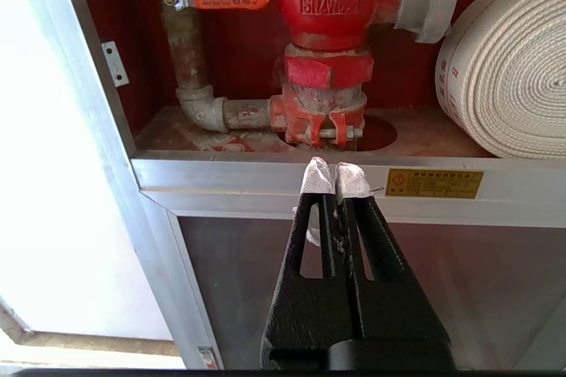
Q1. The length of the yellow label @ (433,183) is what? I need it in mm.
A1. 93

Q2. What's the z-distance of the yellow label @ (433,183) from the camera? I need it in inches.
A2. 13.6

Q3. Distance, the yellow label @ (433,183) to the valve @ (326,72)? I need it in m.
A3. 0.153

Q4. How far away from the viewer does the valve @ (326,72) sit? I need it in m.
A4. 0.331

